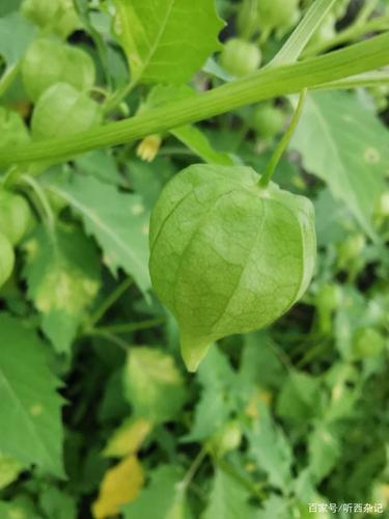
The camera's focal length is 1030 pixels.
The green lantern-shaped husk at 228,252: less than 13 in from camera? Yes
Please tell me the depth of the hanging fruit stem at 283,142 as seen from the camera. 16.1 cm
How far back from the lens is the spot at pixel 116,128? 16.3 cm
